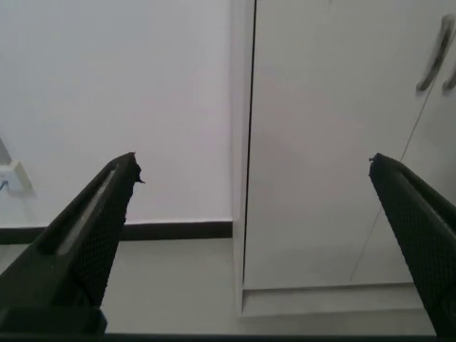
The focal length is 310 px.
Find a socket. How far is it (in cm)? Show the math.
Position in the image: (10, 172)
Endpoints: (5, 165), (12, 191)
Size in pixels = sqrt((12 - 5)^2 + (191 - 165)^2) = 27 px
Real size: about 7.6 cm
Depth = focal length * real size / size in pixels = 310 * 7.6 / 27 = 87.3 cm
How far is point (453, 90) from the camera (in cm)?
47.1
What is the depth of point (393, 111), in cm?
48.6
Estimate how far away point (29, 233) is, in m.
0.987
